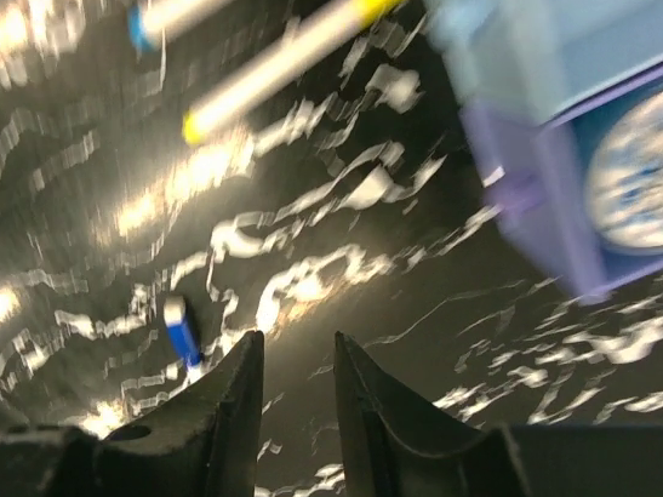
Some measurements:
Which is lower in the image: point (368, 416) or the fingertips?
point (368, 416)
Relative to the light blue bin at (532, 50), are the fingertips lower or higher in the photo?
lower
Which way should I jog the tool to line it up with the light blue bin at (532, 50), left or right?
right
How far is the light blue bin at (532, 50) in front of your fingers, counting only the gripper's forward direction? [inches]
~2.8in
